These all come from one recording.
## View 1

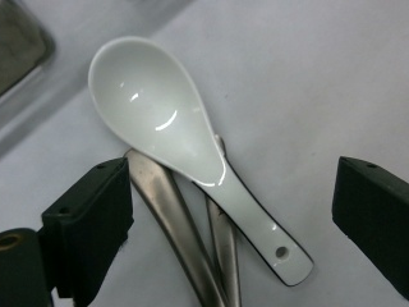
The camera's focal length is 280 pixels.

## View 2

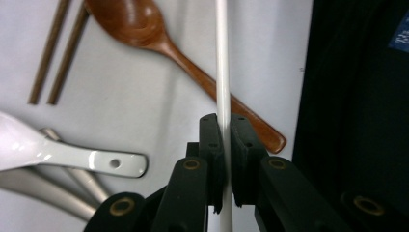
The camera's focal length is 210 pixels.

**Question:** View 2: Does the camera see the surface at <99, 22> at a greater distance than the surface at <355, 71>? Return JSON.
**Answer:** {"estimate": false}

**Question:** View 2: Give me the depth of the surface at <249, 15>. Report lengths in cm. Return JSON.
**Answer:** {"estimate_cm": 16.6}

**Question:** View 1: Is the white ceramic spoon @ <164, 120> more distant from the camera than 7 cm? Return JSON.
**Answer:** {"estimate": true}

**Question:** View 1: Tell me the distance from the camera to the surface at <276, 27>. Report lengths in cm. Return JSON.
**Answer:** {"estimate_cm": 13.9}

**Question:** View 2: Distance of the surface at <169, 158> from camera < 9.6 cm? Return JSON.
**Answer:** {"estimate": false}

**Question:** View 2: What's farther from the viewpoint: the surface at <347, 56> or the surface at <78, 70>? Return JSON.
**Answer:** {"estimate": "surface at <347, 56>"}

